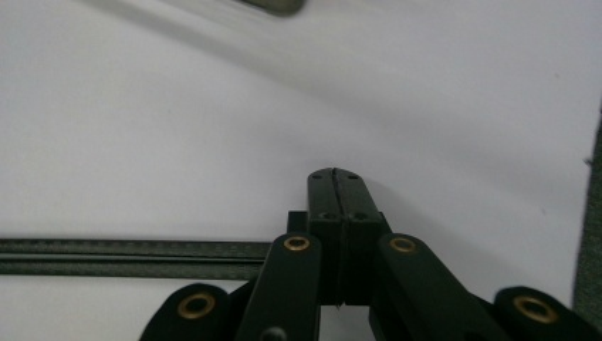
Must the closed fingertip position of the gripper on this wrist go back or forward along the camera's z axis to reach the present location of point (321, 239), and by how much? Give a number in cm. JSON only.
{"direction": "back", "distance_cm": 3.8}

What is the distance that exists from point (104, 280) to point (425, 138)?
0.121m

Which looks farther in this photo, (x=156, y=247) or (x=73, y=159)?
(x=73, y=159)

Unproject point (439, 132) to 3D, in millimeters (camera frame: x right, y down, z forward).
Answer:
(56, -15, 125)

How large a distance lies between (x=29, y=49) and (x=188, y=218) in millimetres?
111

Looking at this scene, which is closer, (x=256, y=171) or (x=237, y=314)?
(x=237, y=314)

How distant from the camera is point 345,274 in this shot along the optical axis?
0.075 metres

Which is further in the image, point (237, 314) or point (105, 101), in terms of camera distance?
point (105, 101)

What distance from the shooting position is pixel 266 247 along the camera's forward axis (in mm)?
91

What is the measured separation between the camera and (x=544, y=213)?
0.115m

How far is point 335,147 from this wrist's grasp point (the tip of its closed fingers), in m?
0.019

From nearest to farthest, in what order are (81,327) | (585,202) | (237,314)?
(237,314), (81,327), (585,202)

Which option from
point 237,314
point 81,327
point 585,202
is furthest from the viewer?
point 585,202

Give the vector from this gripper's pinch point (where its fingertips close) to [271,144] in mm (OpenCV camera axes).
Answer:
(-20, -17, 11)

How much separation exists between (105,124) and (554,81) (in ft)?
0.621

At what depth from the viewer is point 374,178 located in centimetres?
11.9

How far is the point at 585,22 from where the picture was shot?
5.61 inches

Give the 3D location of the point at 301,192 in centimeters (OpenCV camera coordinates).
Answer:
(0.0, 0.7, 9.8)

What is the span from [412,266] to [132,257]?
7.7 cm

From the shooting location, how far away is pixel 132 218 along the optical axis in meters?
0.114

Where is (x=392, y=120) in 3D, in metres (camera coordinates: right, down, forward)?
(0.038, -0.021, 0.127)

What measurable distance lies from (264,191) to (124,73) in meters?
0.080

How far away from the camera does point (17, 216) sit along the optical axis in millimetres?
114

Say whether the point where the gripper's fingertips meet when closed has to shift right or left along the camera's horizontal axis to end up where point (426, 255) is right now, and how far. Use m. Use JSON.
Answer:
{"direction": "right", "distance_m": 0.018}

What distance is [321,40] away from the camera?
0.137 metres

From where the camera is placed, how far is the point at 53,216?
0.114 meters

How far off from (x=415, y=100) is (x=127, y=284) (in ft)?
0.405
